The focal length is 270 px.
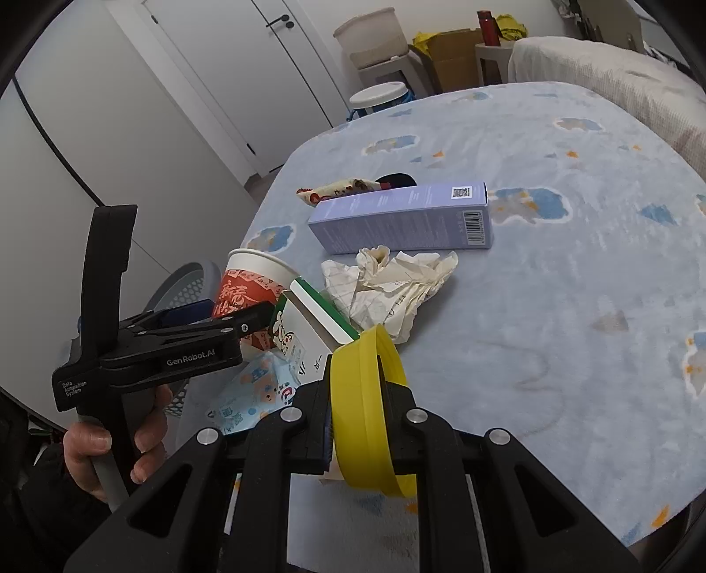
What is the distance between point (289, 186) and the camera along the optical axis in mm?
420

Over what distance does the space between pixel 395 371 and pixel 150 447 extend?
16.6cm

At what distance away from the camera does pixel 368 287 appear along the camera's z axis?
0.578 feet

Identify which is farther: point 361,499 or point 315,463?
point 361,499

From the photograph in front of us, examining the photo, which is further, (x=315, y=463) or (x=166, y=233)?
(x=166, y=233)

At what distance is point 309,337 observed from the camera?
14.6 centimetres

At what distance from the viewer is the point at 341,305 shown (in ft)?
0.56

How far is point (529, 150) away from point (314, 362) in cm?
32.0

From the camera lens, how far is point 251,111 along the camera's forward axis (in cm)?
148.7

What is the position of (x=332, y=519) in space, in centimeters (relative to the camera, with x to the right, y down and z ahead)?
(-1.3, 13.8, 12.5)

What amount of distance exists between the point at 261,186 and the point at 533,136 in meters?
1.92

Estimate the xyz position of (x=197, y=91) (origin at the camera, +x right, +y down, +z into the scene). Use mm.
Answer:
(-1114, -1462, 1280)

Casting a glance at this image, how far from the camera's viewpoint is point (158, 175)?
24.19 inches

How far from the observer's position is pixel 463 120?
331 millimetres

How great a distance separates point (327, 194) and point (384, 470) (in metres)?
0.25

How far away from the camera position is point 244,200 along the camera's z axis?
1009mm
